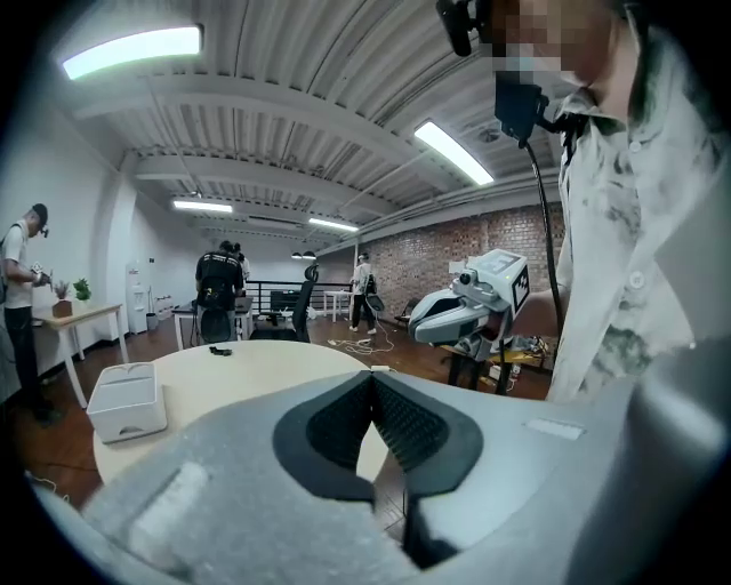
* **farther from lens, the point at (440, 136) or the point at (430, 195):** the point at (430, 195)
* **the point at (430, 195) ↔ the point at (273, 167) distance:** 3.1 m
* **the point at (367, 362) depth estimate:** 2.3 m
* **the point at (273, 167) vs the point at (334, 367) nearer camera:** the point at (334, 367)
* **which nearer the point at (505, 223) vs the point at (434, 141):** the point at (434, 141)
